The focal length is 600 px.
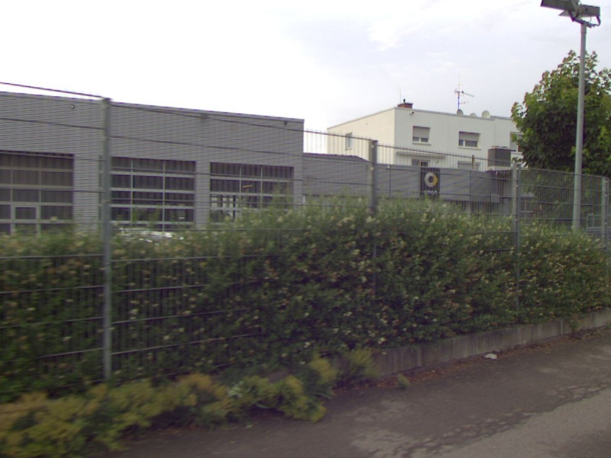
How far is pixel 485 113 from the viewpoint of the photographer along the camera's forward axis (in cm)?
5289

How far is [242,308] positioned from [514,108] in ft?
33.4

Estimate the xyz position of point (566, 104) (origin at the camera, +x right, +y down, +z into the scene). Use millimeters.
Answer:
(5473, -2517, 12453)

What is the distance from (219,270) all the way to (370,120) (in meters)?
46.9

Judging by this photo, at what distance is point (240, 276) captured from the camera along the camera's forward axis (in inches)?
184

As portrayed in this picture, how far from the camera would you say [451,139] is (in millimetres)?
48706

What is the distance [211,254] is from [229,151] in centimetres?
2427

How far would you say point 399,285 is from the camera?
5.60 m

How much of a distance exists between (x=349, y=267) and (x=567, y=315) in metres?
4.03

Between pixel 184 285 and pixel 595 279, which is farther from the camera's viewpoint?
pixel 595 279

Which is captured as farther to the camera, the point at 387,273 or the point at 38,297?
the point at 387,273

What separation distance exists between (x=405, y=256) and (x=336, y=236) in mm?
974

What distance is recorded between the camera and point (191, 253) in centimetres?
441

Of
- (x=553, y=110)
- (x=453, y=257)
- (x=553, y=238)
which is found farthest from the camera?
(x=553, y=110)

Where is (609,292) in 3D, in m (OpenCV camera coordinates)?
(4.47, 0.90, 8.68)

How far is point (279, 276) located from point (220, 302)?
0.58 m

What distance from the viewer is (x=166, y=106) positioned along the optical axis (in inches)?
1069

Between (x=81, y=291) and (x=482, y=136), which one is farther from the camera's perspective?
(x=482, y=136)

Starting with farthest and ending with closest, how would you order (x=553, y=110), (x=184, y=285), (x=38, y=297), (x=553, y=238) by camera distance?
(x=553, y=110)
(x=553, y=238)
(x=184, y=285)
(x=38, y=297)

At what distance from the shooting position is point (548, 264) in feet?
24.5

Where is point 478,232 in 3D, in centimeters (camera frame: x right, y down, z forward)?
(193, 3, 661)

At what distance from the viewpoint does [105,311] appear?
4020 millimetres

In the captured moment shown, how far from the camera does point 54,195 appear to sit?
25923 millimetres
